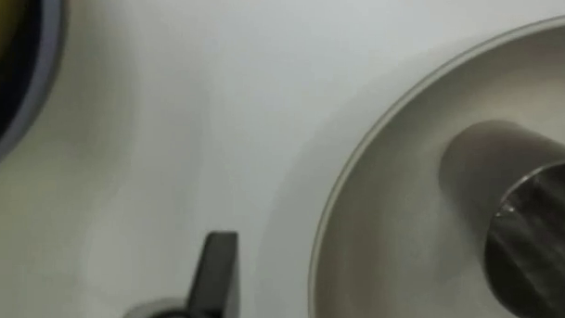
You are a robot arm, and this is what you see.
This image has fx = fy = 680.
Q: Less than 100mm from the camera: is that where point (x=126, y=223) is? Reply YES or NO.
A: NO.
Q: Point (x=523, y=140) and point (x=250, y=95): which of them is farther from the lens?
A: Point (x=250, y=95).
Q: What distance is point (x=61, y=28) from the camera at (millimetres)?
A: 210mm.
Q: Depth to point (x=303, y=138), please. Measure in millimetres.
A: 299mm.
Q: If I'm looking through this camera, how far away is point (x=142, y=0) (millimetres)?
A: 284mm.
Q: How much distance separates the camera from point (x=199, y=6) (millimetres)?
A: 284mm.
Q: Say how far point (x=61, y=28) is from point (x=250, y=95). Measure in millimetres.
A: 101mm.
